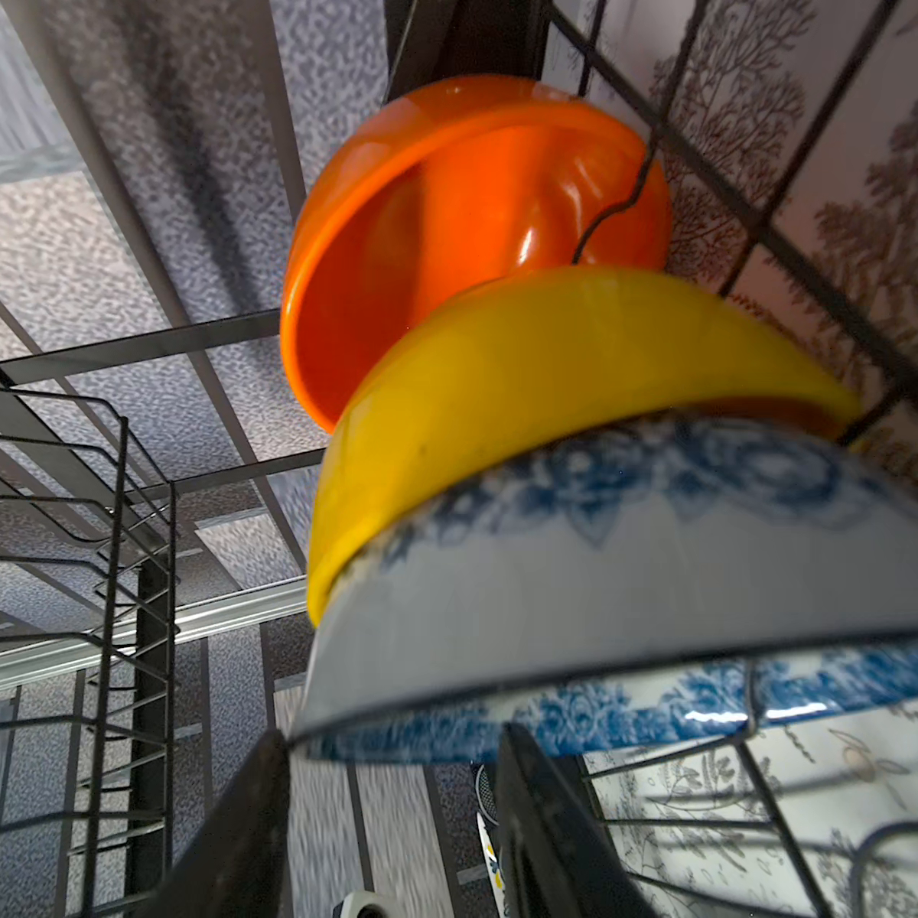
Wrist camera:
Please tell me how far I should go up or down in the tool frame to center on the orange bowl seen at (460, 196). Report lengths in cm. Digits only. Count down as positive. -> -8.6
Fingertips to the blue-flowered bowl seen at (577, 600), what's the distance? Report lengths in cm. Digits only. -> 5.9
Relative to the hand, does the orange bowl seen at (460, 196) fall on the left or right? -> right
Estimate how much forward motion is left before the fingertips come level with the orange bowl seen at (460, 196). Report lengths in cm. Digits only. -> 11.3
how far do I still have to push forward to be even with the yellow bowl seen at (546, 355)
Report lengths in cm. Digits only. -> 1.2
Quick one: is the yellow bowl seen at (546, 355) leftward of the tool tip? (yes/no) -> no
